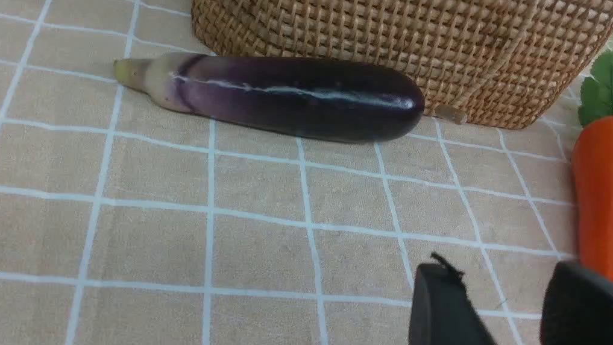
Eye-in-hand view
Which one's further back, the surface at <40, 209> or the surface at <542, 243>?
surface at <542, 243>
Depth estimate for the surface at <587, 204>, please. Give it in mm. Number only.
329
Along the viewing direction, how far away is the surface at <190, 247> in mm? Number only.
244
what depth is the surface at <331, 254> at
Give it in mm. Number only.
270
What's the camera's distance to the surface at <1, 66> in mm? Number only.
281
